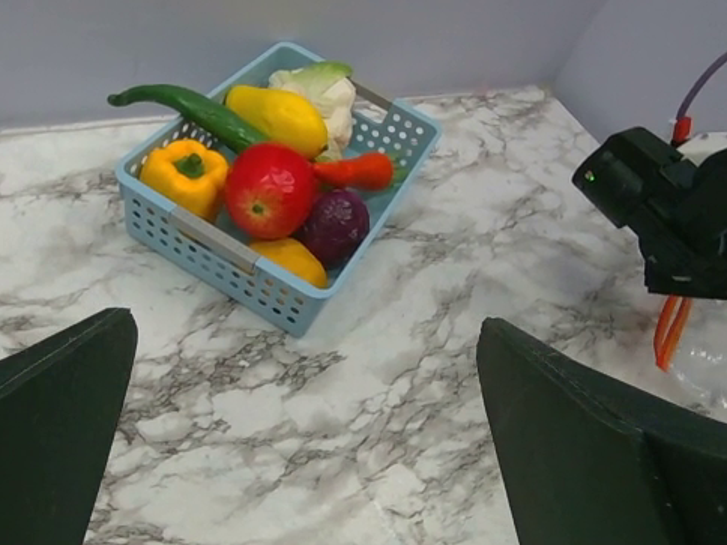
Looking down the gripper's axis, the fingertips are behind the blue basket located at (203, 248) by 240 mm.
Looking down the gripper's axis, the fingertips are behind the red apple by 263 mm.
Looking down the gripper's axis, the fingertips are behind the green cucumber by 359 mm.
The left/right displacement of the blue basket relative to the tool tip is 95 mm left.
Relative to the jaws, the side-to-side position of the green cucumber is 109 mm left.
